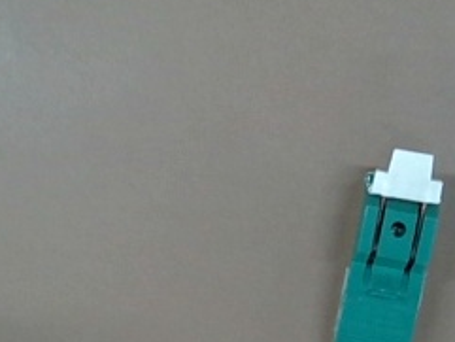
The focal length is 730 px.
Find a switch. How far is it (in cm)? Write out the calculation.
Pixel: (389, 271)
Edges: (352, 259), (427, 275)
Size in the image = sqrt((427 - 352)^2 + (275 - 259)^2) = 77 px
True size: about 4.4 cm
Depth = focal length * true size / size in the image = 730 * 4.4 / 77 = 41.7 cm
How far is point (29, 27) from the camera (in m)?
0.47
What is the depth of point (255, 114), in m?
0.46
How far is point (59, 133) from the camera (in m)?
0.47
